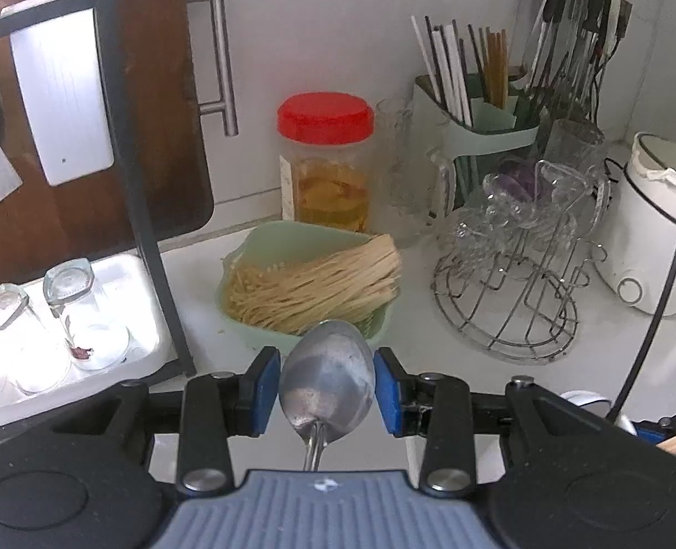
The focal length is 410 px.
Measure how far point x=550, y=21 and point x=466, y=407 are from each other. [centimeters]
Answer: 59.0 centimeters
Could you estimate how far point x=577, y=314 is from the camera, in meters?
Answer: Depth: 0.421 meters.
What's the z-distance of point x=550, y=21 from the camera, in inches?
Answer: Around 17.6 inches.
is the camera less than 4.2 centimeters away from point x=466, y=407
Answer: no
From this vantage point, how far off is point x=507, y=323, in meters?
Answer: The camera is 0.404 meters from point x=507, y=323.
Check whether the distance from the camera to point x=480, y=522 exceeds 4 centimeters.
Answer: yes
